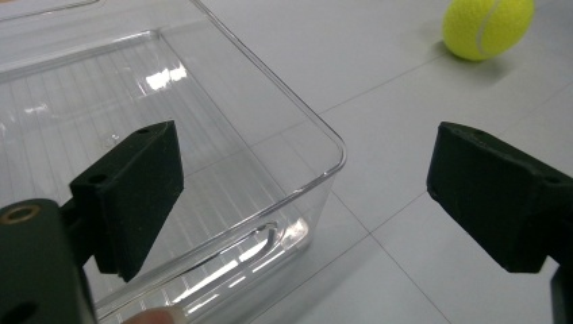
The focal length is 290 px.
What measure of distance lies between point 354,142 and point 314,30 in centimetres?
15.0

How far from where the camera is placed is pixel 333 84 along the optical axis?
0.25m

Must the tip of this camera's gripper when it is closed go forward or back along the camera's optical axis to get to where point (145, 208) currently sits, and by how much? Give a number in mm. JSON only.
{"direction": "back", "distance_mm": 30}

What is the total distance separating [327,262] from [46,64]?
26.5 centimetres

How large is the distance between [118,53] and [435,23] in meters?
0.33

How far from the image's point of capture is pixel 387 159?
7.91 inches

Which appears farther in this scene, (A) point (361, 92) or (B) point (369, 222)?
(A) point (361, 92)

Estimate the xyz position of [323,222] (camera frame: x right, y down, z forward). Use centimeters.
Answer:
(2.1, 3.4, 16.9)

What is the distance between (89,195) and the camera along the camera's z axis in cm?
6.3

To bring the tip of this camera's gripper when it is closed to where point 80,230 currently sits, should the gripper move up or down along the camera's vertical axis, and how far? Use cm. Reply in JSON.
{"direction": "down", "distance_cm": 2.0}

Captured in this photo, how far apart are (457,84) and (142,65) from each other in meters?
0.27

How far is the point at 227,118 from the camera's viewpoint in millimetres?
213

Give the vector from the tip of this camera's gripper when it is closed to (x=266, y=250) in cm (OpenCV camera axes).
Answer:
(-1.5, 5.1, 4.8)

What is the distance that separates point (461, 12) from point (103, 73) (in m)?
0.30

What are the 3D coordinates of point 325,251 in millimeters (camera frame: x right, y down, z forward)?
(21, 48, 159)

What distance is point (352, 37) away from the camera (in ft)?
0.96

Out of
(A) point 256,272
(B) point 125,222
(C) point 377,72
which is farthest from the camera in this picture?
(C) point 377,72

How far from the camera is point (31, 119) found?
198 mm

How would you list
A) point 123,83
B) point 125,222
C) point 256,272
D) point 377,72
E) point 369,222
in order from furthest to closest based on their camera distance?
point 377,72
point 123,83
point 369,222
point 256,272
point 125,222

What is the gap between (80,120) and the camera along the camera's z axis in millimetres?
200

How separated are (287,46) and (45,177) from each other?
212 millimetres

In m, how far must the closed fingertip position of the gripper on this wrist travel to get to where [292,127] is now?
0.11

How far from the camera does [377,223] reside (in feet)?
0.56

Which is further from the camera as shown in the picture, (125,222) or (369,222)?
(369,222)

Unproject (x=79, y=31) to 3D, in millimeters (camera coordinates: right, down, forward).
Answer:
(-192, -121, 268)

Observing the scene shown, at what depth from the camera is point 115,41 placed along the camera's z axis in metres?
0.26

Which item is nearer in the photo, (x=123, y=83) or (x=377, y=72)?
(x=123, y=83)
